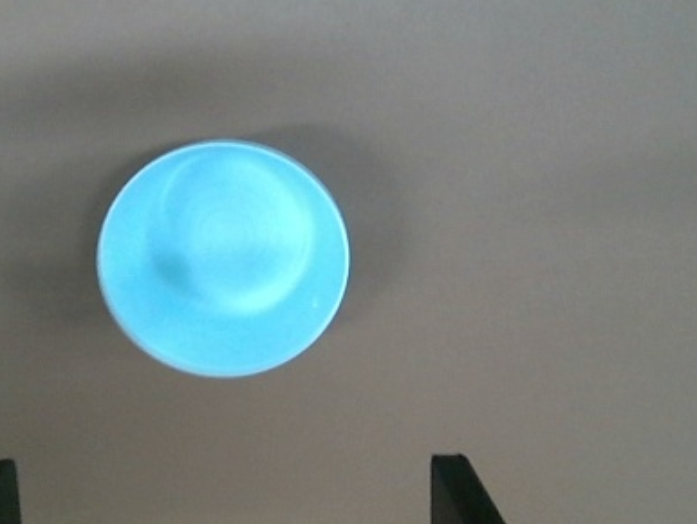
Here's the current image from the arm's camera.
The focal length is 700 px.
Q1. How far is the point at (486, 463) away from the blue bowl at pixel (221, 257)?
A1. About 21.3 centimeters.

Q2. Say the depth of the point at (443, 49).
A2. About 35.4 centimeters.

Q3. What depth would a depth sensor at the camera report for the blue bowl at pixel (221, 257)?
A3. About 37.5 centimeters.

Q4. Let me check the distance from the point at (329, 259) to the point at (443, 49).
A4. About 12.1 centimeters.

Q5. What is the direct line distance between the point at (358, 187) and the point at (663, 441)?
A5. About 25.7 centimeters.

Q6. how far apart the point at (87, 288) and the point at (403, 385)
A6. About 19.2 centimeters.

